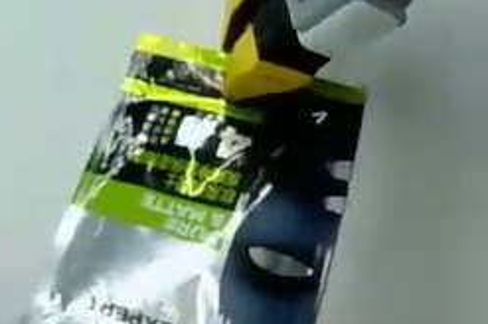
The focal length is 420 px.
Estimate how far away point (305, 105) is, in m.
0.20
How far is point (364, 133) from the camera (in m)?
0.19
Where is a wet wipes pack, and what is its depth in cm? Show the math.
Pixel: (196, 236)
Opposite edges: (78, 186), (331, 255)
Span in pixels = sqrt((331 - 78)**2 + (255 - 186)**2) = 262 px
Physical span ~ 11.9 cm
Depth = focal length * physical span / span in pixels = 420 * 11.9 / 262 = 19.1 cm
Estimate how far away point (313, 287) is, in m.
0.17
